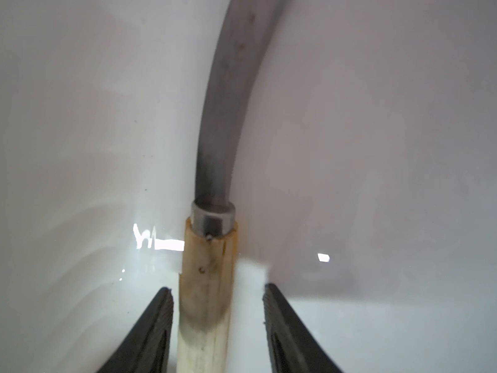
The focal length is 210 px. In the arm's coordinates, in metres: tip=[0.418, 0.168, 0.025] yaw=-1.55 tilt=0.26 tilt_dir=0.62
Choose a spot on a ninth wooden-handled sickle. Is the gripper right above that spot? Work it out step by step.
Ninth wooden-handled sickle: pixel (207, 264)
Going straight down, the gripper lands at: (220, 300)
Gap right in the picture ≈ -0.001 m
Gap up in the picture ≈ 0.029 m
Picture right, in the arm's axes = (cos(yaw), sin(yaw)) = (cos(-1.55), sin(-1.55)) = (0.021, -1.000)
Picture up, in the arm's axes = (-sin(yaw), cos(yaw)) = (1.000, 0.021)
Move = gap right × picture right + gap up × picture up = -0.001 × (0.021, -1.000) + 0.029 × (1.000, 0.021) = (0.029, 0.002) m
Target = tip + move = (0.418, 0.168) + (0.029, 0.002) = (0.447, 0.170) m
Length of the move = √(0.029² + 0.002²) = 0.029 m
Lined up (within 0.02 m)? 0.029 ≥ 0.02, so no
